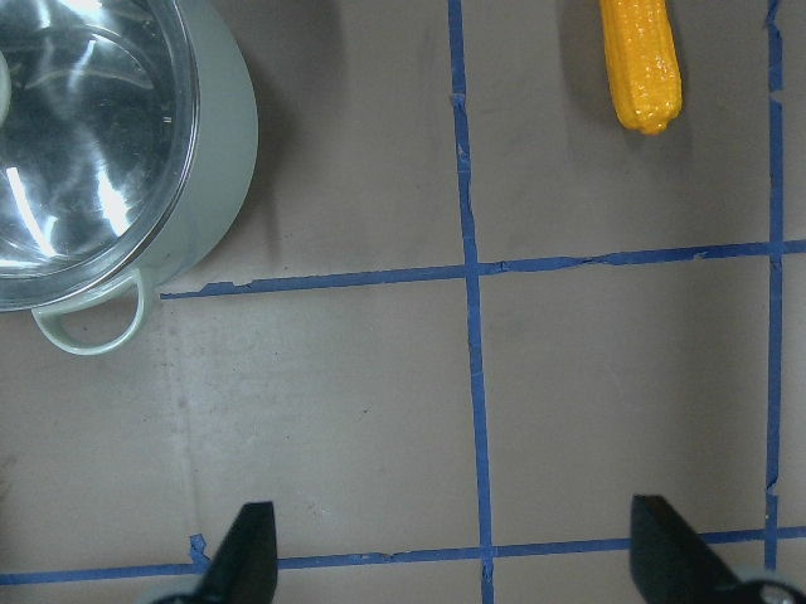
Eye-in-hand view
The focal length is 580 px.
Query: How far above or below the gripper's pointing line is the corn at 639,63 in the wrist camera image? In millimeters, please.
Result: 199 up
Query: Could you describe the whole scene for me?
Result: A grayish-brown surface is marked into a grid with blue tape. A pale green pot with a clear lid sits at the upper left, and a yellow ear of corn lies at the upper right. Two dark gripper fingers show at the bottom edge.
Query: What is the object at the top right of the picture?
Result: A yellow ear of corn
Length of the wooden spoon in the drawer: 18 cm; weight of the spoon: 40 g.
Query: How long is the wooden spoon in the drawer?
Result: The wooden spoon is 18 cm long.
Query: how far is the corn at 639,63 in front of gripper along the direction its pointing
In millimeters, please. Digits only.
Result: 257
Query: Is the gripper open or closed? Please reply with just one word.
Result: Open
